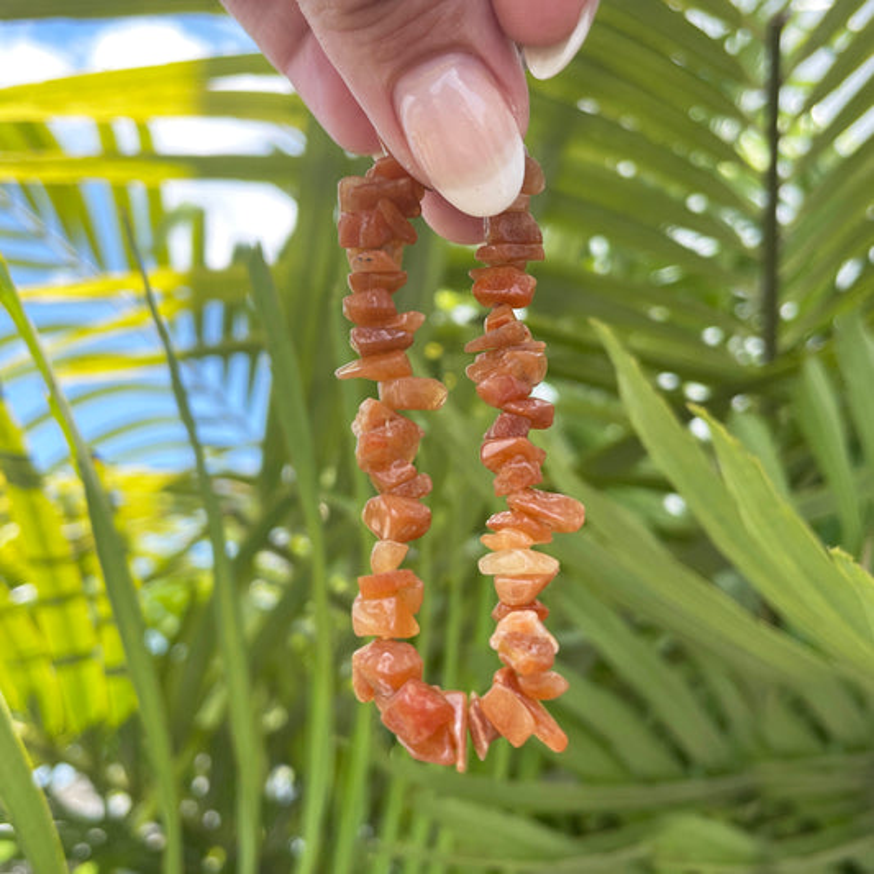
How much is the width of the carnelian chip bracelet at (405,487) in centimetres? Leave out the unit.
2.4
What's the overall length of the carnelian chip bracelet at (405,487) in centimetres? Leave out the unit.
7.2
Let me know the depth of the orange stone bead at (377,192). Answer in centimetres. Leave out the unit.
16.5
